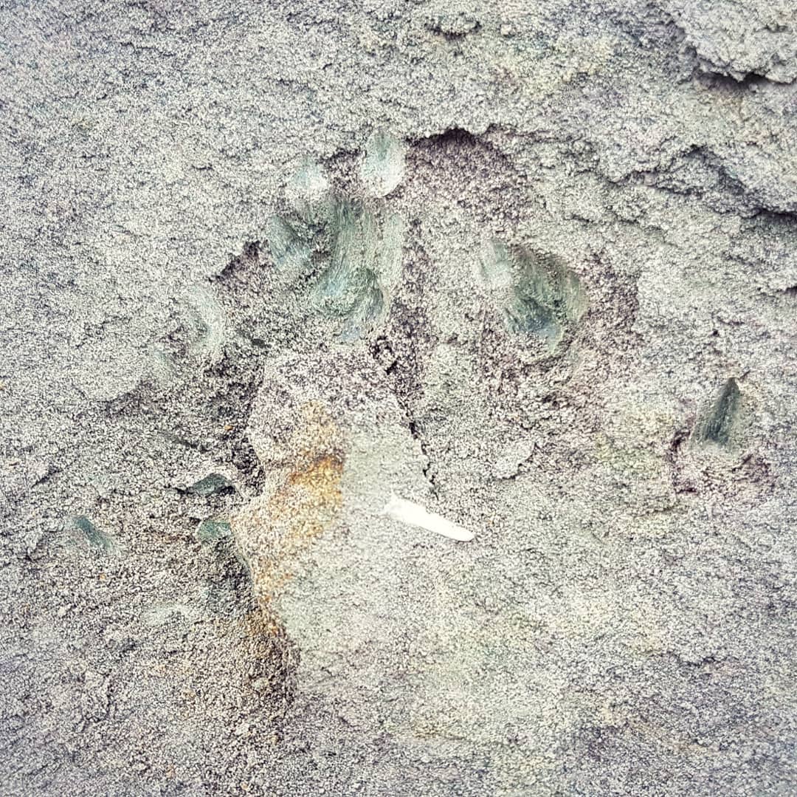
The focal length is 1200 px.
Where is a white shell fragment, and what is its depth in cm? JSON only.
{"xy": [424, 518], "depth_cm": 32.1}
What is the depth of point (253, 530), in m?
0.328
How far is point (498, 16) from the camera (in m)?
0.295
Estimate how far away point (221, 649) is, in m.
0.339
